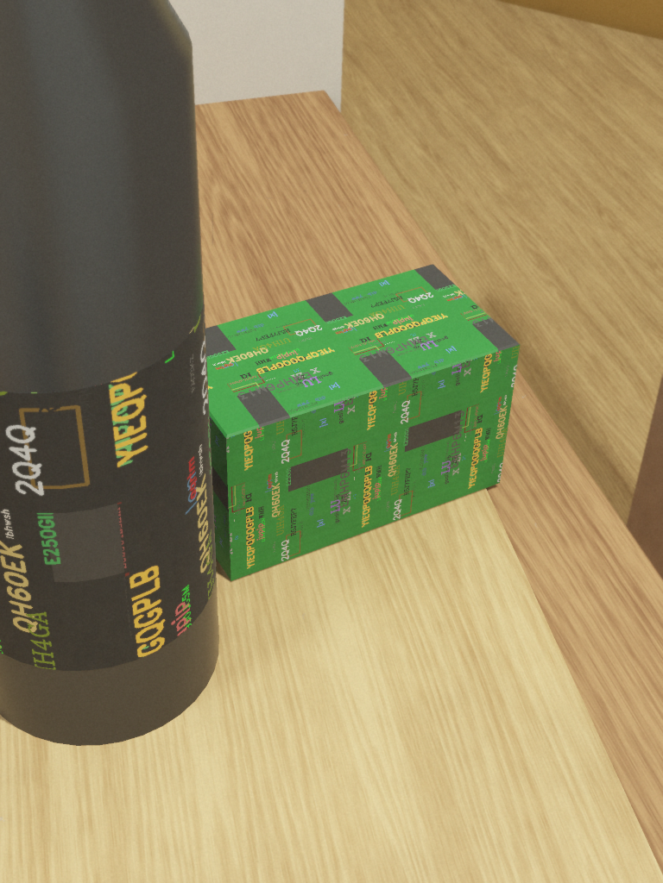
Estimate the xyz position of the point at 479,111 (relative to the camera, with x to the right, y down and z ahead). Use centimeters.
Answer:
(27.4, -61.1, 242.5)

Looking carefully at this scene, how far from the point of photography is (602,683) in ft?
1.58

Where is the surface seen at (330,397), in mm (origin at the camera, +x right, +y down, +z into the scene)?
(0, -16, 482)

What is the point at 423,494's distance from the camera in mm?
539

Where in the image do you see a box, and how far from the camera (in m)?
(352,414), 0.489 m

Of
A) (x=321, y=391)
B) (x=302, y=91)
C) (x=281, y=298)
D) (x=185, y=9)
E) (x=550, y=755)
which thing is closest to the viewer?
(x=550, y=755)

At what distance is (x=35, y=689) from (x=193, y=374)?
5.03 inches

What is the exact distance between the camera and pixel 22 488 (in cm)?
37.4

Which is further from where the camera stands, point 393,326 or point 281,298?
point 281,298

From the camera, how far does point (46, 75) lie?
0.30 meters

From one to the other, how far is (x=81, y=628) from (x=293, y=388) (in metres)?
0.12

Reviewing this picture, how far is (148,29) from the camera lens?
317 millimetres

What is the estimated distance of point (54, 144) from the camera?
30.7cm

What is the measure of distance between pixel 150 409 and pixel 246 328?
149 mm

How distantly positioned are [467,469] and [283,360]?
0.10 m

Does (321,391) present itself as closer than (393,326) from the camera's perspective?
Yes

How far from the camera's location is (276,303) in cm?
66.3

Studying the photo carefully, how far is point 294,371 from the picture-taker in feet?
1.62
